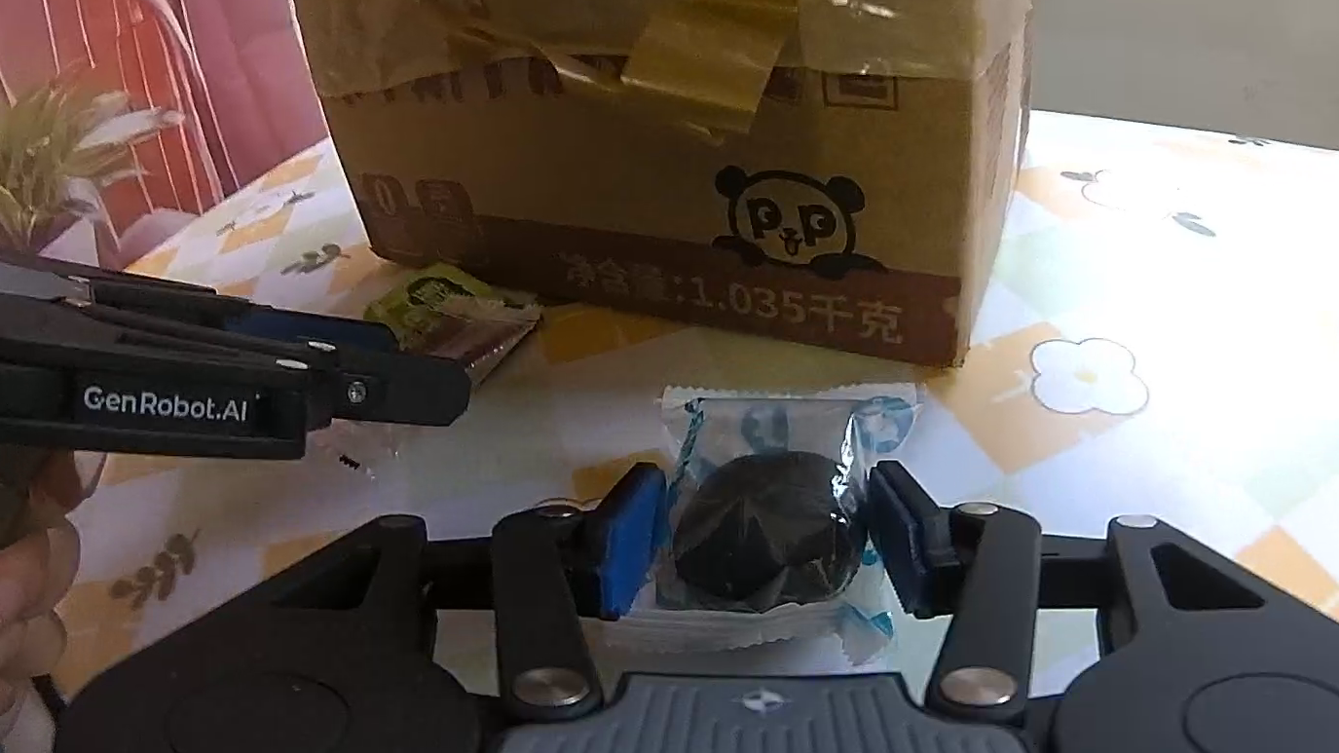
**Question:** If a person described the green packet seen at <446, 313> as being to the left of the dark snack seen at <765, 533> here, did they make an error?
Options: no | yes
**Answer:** no

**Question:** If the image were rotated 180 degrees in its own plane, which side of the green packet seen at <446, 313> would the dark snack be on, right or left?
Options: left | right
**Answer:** left

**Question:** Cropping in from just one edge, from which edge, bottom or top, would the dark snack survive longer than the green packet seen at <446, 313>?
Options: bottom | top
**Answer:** top

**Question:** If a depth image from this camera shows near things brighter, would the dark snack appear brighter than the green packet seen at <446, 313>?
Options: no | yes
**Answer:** yes

